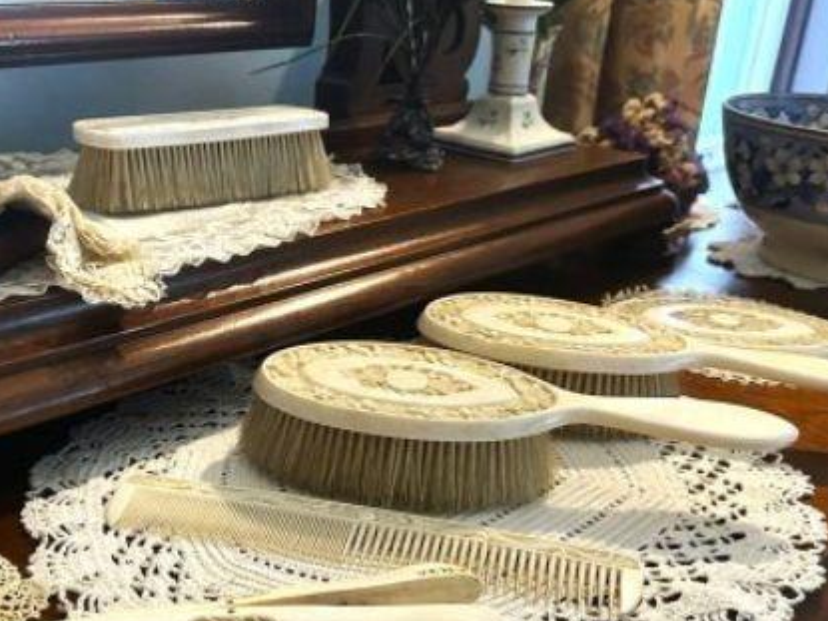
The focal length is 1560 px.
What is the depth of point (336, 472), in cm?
60.2
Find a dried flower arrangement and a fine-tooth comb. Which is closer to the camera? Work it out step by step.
Dried flower arrangement: pixel (655, 142), depth: about 99.3 cm
Fine-tooth comb: pixel (380, 540), depth: about 57.6 cm
Compare the depths: 57.6 < 99.3
Answer: fine-tooth comb
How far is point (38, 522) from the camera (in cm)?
59.2
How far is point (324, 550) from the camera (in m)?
0.572
